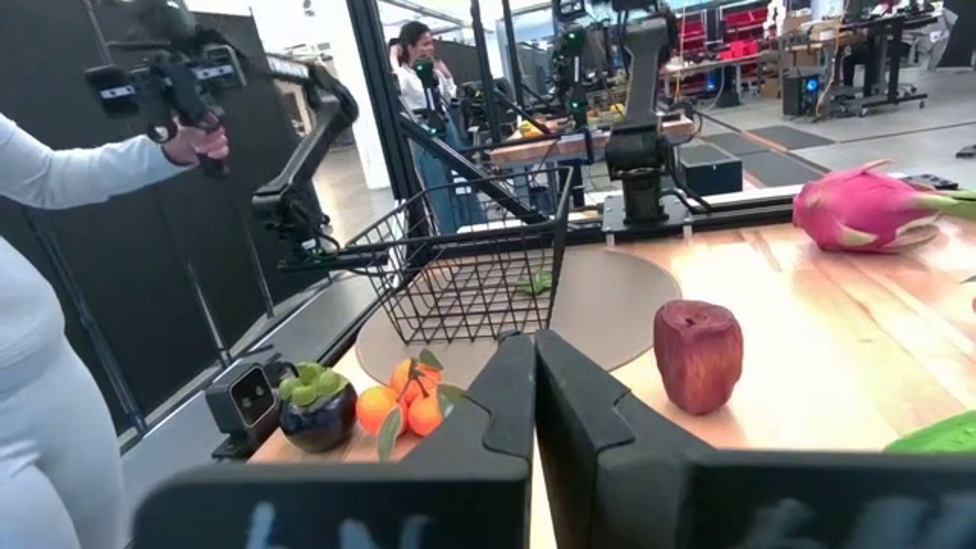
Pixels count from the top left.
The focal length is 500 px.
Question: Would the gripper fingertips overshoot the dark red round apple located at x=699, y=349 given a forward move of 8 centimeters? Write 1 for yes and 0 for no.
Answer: 0

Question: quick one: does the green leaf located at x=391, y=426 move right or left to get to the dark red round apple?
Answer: Right

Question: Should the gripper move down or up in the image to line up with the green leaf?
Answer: Down

